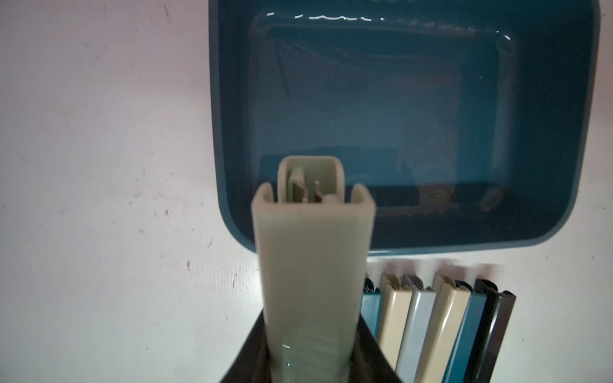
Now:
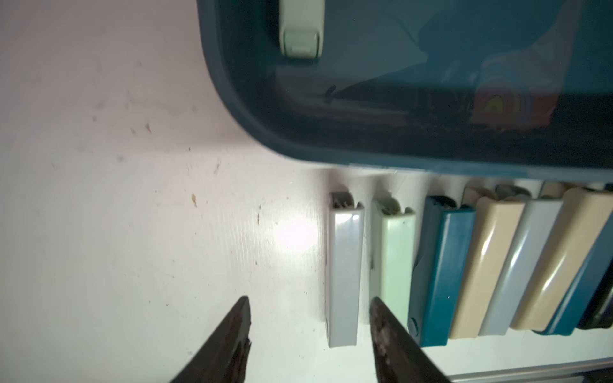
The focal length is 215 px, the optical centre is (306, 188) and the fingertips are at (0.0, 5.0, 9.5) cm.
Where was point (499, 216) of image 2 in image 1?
[395, 301]
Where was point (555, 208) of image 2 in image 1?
[432, 298]
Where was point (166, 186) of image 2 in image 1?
[169, 253]
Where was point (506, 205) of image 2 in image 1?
[400, 292]
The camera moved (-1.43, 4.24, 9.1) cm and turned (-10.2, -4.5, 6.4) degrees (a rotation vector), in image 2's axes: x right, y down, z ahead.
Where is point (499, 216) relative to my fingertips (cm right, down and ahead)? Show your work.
Same point in image 1: (395, 301)
Lens distortion: small
Corrected for the turn = (395, 301) rotated by (10.2, 4.5, -6.4) degrees = (418, 248)
Shift in x = 418 - 499 = -81 px
Pixels from centre = 418 - 306 = 112 px
Depth = (focal length * move right - pixels from centre * move ahead) / shift = (215 * (-1.43) - 112 * 9.1) / (-81) = (-307.45 - 1019.2) / (-81) = -1326.65 / (-81) = 16.4 cm
Right of the camera ~ 14.8 cm
Down from the camera ~ 2.0 cm
Offset = (right, down, depth) - fingertips = (14.8, 2.0, 16.4) - (0.0, 5.0, 9.5) = (14.8, -3.0, 6.9) cm
Would the fingertips close on that exact spot? no
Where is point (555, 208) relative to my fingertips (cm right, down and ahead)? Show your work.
Same point in image 1: (432, 298)
Lens distortion: small
Corrected for the turn = (432, 298) rotated by (10.2, 4.5, -6.4) degrees = (456, 243)
Shift in x = 456 - 555 = -99 px
Pixels from centre = 456 - 306 = 150 px
Depth = (focal length * move right - pixels from centre * move ahead) / shift = (215 * (-1.43) - 150 * 9.1) / (-99) = (-307.45 - 1365) / (-99) = -1672.45 / (-99) = 16.9 cm
Right of the camera = (x - centre x) * depth / focal length = (555 - 306) * 16.9 / 215 = 19.6 cm
Down from the camera = (y - centre y) * depth / focal length = (208 - 188) * 16.9 / 215 = 1.6 cm
Offset = (right, down, depth) - fingertips = (19.6, 1.6, 16.9) - (0.0, 5.0, 9.5) = (19.6, -3.4, 7.4) cm
Would the fingertips close on that exact spot? no
